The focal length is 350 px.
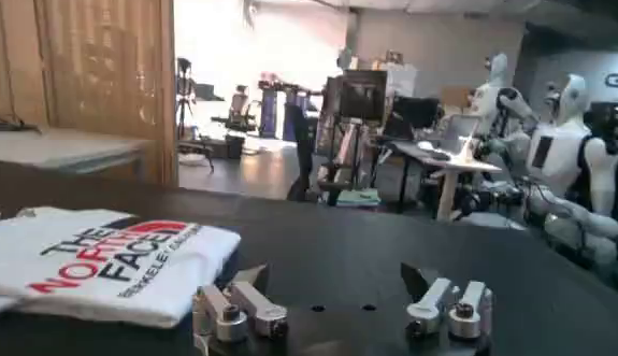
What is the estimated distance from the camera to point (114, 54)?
1556 mm

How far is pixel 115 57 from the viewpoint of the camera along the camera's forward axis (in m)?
1.56

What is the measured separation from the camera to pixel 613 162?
1575mm

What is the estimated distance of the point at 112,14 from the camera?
5.010 ft

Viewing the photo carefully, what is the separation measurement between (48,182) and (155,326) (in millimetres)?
636

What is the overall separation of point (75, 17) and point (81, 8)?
1.89 inches

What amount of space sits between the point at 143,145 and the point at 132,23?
1.822 feet

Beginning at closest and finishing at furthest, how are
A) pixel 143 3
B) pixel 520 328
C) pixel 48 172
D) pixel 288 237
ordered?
pixel 520 328, pixel 288 237, pixel 48 172, pixel 143 3

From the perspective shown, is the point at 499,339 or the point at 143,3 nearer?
the point at 499,339

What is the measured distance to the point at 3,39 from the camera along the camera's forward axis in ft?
5.16

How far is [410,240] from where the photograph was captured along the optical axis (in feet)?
2.20

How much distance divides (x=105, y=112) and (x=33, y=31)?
1.445 ft

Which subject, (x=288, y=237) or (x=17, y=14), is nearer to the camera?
(x=288, y=237)

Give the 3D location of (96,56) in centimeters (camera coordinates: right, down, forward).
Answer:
(-93.0, -53.0, 156.3)

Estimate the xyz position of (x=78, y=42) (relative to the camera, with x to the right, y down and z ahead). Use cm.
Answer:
(-100.1, -58.9, 156.0)

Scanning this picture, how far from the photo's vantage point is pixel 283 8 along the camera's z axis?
5.39 meters

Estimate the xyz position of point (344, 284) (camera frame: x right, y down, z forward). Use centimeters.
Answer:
(4.9, 14.7, 47.9)

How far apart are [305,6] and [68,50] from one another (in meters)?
4.45

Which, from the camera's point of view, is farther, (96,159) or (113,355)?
(96,159)

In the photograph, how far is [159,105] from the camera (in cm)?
156.9

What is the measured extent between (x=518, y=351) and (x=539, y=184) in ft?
5.72

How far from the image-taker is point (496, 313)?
0.44m

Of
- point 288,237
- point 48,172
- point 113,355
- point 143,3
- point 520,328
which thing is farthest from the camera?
point 143,3
